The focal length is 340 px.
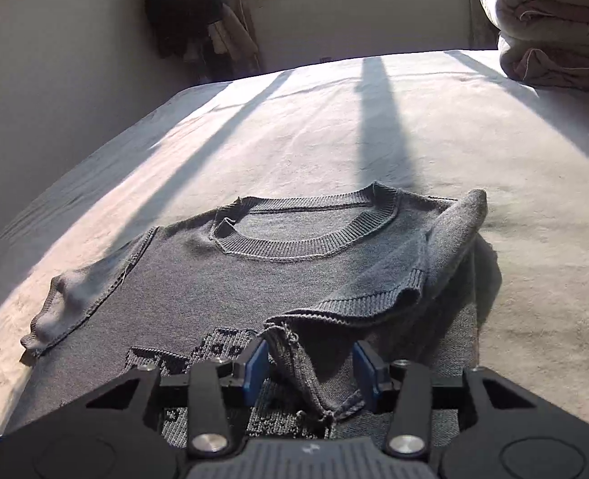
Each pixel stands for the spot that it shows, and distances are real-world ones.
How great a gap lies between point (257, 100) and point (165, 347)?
0.812 m

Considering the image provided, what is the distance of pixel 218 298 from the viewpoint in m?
0.271

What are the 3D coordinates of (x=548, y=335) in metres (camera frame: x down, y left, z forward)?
(0.057, -0.158, 0.160)

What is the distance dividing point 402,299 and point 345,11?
2.288 m

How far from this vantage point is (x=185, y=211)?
0.435 m

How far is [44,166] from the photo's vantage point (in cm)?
138.2

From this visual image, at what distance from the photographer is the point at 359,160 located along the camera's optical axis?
40.9cm

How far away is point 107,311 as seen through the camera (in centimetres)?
30.3

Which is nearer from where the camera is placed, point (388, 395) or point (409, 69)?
point (388, 395)

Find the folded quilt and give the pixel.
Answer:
[586, 27]

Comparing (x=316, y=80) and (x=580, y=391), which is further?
(x=316, y=80)

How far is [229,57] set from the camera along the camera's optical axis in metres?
2.130

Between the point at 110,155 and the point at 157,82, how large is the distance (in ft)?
4.597

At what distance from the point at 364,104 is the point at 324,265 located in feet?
1.466

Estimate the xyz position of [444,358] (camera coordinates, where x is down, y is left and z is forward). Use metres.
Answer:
(0.064, -0.082, 0.164)

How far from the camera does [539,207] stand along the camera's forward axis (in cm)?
25.0

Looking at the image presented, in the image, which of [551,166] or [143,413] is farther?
[551,166]

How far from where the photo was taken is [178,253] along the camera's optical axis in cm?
34.9
